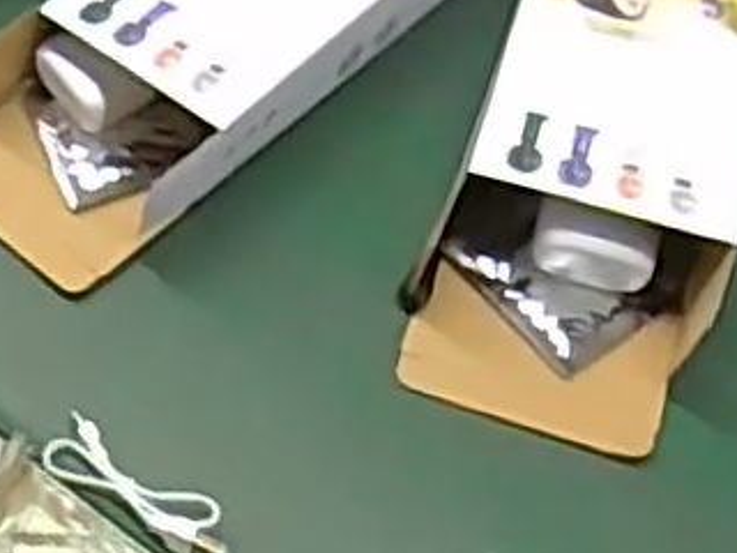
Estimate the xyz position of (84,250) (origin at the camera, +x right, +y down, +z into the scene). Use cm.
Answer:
(-10.8, -1.0, 52.7)

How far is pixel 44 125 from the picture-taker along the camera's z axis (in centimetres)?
56.3

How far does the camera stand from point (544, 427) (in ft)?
1.715

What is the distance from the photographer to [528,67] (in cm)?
55.0

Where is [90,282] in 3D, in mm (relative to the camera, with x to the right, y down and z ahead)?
(-104, 2, 522)

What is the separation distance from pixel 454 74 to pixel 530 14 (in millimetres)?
55

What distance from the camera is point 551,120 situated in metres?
0.536

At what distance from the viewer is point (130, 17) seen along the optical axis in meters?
0.539

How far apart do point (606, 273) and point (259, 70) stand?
0.500ft

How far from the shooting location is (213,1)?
54.8 cm

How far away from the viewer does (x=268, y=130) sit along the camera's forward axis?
56.1 cm

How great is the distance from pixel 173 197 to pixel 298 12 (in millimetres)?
94

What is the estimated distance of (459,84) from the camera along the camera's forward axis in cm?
61.1

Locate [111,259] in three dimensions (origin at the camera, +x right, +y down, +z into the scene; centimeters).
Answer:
(-9.8, -0.7, 52.9)

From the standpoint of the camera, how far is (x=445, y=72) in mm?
612
